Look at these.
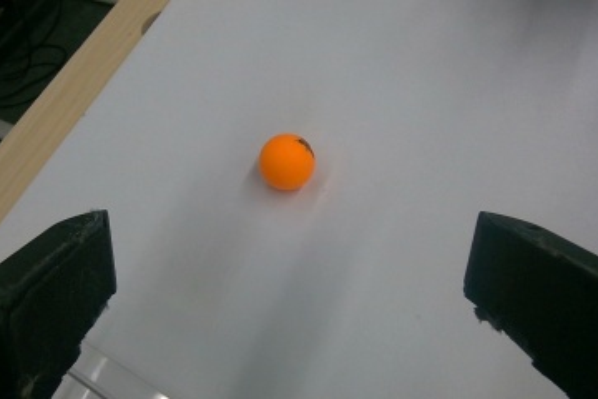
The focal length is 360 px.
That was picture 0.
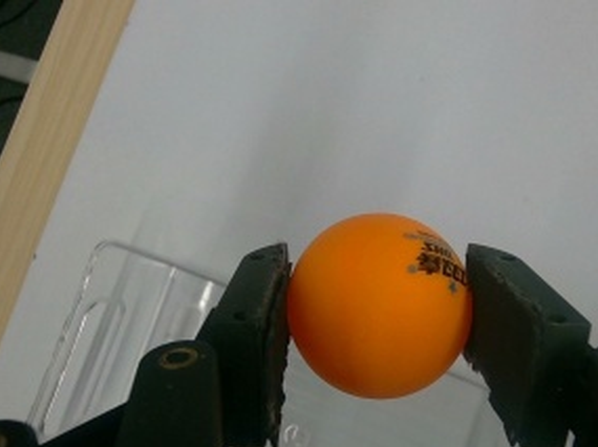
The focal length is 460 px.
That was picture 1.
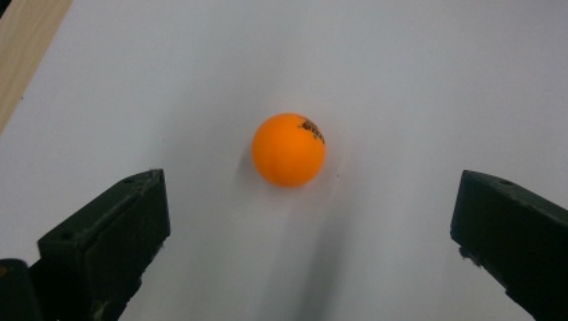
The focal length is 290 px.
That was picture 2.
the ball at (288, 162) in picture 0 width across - 0.040 meters
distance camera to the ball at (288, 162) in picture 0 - 0.249 meters
